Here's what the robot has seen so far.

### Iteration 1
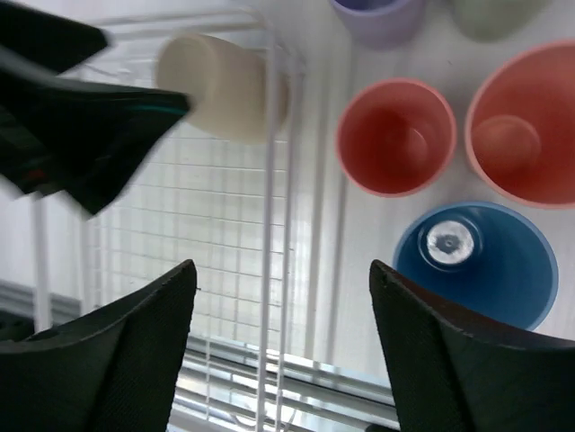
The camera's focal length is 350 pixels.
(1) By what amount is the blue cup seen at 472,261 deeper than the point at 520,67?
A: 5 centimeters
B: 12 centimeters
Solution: B
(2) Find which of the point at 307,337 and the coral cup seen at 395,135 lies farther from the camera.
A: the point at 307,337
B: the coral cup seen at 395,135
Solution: A
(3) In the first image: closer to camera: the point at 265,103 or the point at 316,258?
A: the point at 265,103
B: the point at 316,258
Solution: A
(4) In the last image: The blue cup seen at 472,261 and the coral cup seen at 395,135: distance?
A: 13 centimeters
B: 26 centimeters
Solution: A

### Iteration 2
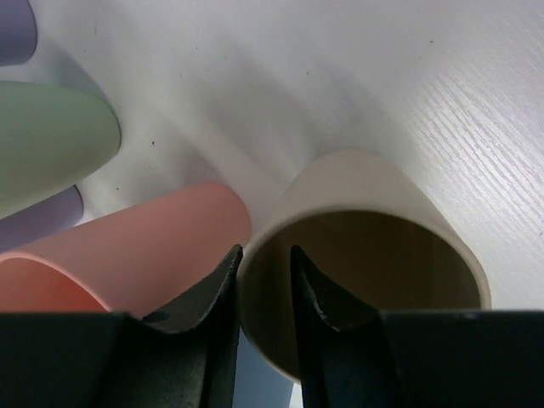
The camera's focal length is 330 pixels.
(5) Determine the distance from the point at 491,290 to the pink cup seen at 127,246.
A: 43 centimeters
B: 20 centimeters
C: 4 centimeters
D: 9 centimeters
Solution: B
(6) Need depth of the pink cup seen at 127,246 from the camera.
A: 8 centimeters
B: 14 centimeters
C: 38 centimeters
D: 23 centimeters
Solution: B
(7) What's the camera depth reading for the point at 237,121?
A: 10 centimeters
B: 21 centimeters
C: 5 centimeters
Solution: B
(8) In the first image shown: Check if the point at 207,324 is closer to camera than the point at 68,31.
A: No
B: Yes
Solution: A
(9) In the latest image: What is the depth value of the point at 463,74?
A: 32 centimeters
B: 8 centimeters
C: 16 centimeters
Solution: C
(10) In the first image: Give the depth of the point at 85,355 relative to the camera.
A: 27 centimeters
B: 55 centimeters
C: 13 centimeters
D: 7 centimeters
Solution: D
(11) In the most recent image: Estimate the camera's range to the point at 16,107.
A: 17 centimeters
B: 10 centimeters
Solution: A
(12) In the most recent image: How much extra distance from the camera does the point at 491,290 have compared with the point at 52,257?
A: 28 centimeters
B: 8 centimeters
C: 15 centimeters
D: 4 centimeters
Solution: B
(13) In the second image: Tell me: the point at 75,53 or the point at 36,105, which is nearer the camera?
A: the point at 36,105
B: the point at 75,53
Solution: A
